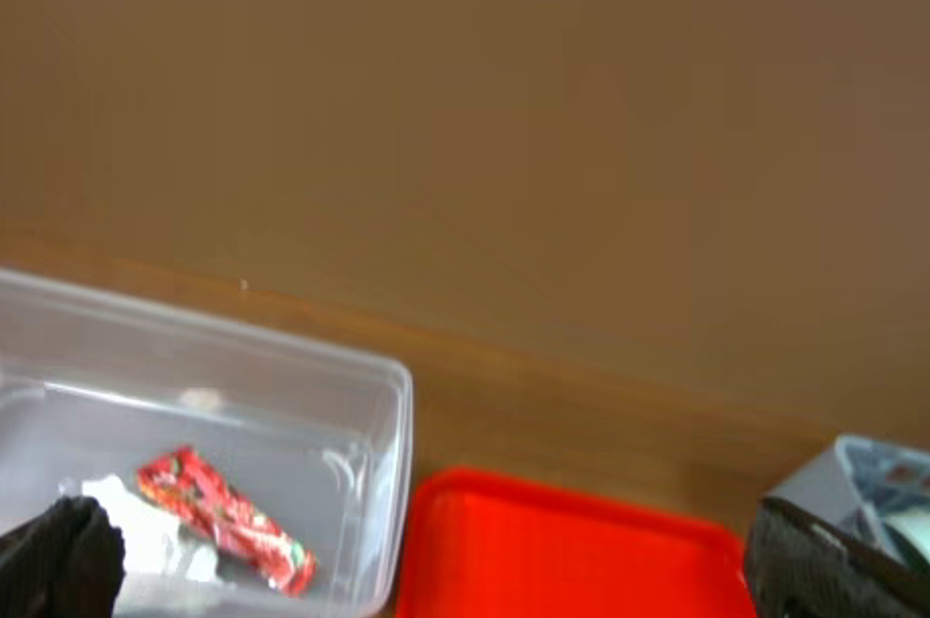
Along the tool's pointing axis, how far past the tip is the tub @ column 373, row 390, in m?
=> 0.335 metres
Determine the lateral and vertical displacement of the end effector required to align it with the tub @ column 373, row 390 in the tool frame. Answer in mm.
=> 45 millimetres left, 200 millimetres down
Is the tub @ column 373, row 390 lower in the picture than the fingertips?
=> no
